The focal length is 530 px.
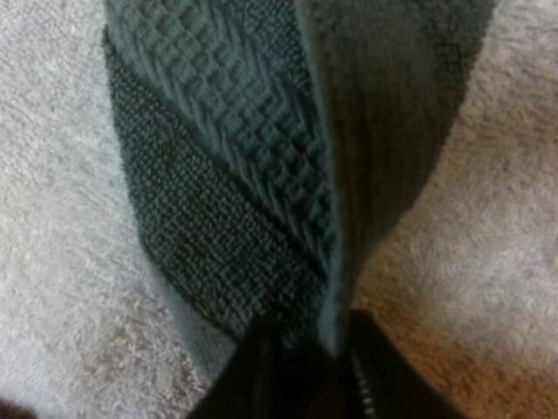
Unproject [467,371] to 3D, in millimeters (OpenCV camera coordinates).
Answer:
(45, 38, 134)

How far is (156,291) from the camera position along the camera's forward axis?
0.151m

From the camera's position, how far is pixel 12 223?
16.0 cm

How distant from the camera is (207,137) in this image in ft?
0.347

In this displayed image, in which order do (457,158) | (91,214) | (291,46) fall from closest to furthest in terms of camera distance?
(291,46), (457,158), (91,214)

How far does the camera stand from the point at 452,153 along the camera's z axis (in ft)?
0.381

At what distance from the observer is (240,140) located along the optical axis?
103mm

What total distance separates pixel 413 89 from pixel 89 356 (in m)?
0.124

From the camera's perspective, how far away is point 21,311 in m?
0.165

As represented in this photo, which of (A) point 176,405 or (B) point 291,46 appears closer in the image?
(B) point 291,46

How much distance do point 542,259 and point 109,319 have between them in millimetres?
118

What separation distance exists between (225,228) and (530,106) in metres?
0.073

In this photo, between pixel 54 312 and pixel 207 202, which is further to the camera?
pixel 54 312

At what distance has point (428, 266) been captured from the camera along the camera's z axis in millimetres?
132

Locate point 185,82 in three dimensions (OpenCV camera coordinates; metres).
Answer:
(-0.021, -0.027, 0.106)

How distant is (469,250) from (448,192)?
0.015m

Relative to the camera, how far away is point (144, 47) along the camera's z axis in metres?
0.109
